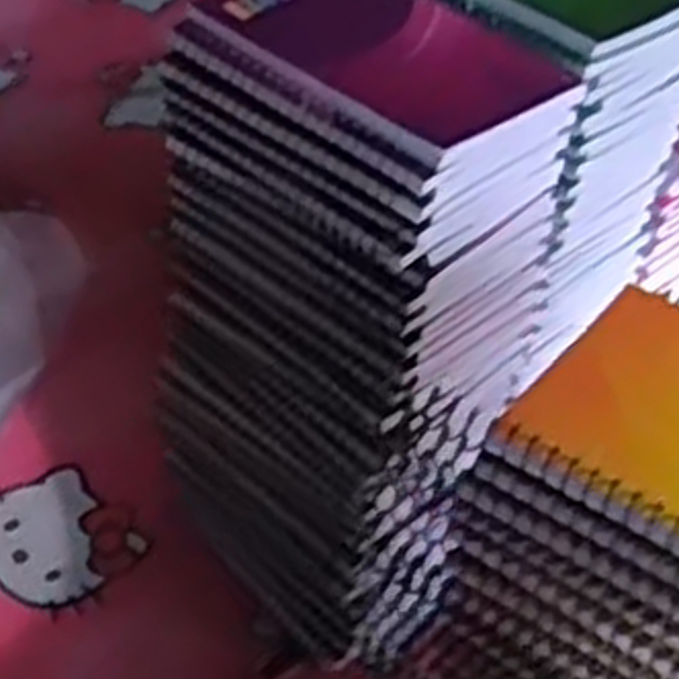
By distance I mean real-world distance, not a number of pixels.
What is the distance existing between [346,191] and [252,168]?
5.3 centimetres

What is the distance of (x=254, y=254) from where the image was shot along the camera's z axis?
0.60 metres

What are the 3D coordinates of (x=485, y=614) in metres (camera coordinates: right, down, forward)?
(0.045, 0.085, 0.465)

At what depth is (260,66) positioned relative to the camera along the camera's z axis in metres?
0.55

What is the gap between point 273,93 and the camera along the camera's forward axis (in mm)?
539

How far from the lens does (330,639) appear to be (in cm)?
68.9

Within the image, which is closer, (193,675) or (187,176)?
(187,176)

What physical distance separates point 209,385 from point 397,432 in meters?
0.12

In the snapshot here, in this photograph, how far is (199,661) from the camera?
68.9 centimetres

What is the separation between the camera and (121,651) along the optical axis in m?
0.69

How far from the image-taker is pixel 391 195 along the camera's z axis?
514mm

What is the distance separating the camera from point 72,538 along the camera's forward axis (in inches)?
29.19

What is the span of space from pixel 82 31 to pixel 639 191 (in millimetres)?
562

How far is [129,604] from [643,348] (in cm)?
35.1

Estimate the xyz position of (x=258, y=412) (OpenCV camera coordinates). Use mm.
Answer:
(-35, 31, 648)

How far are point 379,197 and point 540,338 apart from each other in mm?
165

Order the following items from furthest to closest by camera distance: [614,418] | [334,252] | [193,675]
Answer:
[193,675], [334,252], [614,418]

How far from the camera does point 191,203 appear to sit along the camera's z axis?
0.61m

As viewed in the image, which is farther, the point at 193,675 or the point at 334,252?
the point at 193,675

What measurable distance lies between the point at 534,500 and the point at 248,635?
31.3cm

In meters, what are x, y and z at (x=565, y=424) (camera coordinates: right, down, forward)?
(0.063, 0.024, 0.417)

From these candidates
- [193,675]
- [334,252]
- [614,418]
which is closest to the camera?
[614,418]

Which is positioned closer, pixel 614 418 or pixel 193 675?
pixel 614 418
